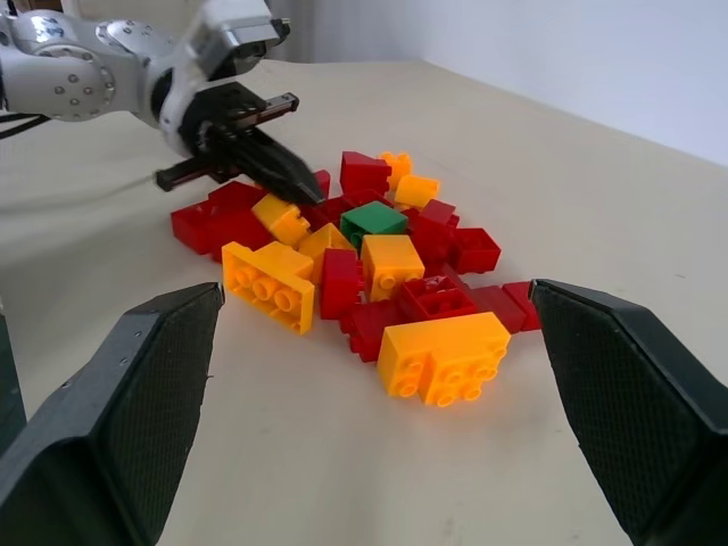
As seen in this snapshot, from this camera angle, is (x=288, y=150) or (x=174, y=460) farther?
(x=288, y=150)

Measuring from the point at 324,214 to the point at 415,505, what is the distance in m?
0.20

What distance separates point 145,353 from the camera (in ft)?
0.22

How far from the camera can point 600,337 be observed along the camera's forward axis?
76mm

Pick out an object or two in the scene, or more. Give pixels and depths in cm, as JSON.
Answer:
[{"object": "large yellow brick", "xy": [443, 356], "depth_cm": 20.6}]

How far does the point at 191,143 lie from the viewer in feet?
0.97

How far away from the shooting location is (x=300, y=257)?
25.8 cm

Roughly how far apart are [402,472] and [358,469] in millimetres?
18

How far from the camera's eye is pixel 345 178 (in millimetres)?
372

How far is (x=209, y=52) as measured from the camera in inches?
10.11

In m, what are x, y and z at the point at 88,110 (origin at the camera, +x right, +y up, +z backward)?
(-0.179, 0.107, -0.297)

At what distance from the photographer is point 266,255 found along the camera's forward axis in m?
0.26

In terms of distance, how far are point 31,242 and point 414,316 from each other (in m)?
0.26

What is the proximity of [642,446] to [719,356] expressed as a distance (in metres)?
0.27

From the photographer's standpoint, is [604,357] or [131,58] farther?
[131,58]

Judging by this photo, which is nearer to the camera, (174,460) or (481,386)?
(174,460)

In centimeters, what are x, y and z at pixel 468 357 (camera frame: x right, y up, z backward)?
(5.2, -4.0, -20.8)

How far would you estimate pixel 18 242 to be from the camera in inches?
11.47
